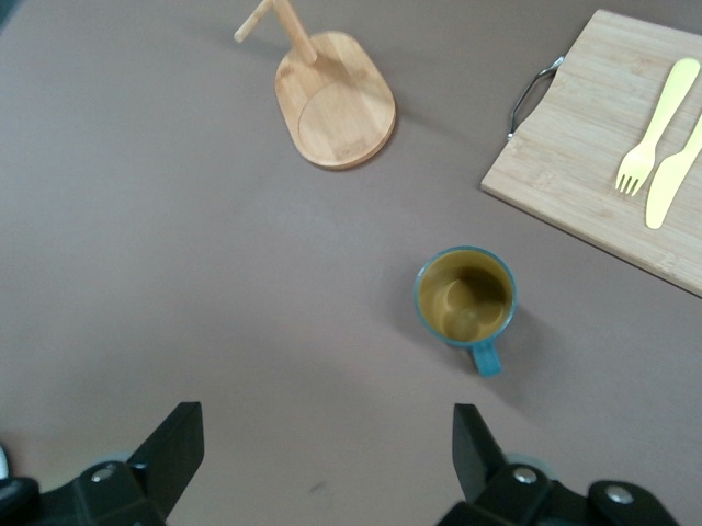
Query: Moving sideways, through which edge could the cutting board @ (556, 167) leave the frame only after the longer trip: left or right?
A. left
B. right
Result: A
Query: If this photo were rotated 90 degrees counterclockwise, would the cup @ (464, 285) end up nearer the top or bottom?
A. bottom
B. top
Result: B
